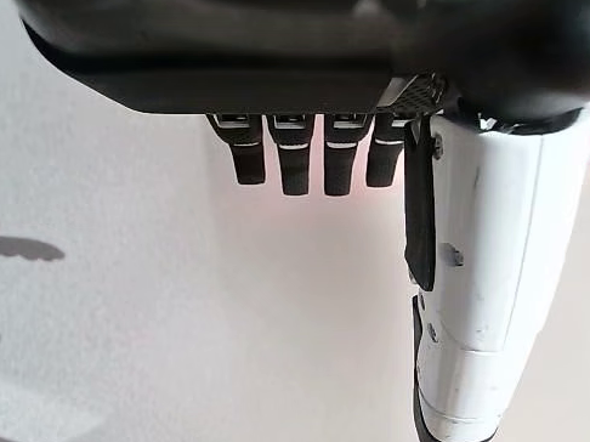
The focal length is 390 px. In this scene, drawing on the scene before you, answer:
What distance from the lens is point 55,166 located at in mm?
410

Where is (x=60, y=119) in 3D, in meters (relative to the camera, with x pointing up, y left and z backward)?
(0.104, 0.240, -0.418)

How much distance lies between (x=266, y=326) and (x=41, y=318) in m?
0.315

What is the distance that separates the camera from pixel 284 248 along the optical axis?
684mm

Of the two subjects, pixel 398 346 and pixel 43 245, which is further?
pixel 398 346

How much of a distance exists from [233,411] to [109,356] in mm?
204

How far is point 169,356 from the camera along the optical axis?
0.485 meters

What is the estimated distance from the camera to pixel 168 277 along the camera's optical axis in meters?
0.496

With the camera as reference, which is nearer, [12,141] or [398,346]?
[12,141]

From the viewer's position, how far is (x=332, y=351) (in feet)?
2.490

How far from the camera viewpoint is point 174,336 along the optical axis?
495 millimetres

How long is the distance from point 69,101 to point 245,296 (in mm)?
334

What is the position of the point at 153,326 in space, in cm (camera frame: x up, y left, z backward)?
(-12.3, 16.5, -47.4)

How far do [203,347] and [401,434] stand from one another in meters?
0.665

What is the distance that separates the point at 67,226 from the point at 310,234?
0.422 metres

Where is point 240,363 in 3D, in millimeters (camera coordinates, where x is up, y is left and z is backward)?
(-205, 77, -573)

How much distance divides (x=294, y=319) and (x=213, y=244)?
21.4 centimetres

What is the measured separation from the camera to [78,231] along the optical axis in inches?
16.55

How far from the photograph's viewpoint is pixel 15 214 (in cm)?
37.8

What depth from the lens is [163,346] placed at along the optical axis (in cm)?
48.1

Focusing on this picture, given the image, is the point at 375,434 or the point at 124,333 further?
the point at 375,434
